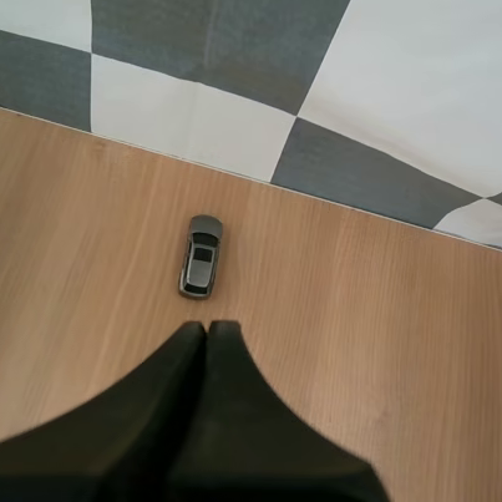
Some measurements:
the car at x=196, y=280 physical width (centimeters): 2.4
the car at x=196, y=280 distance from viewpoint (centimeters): 36.0
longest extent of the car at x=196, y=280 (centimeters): 6.6
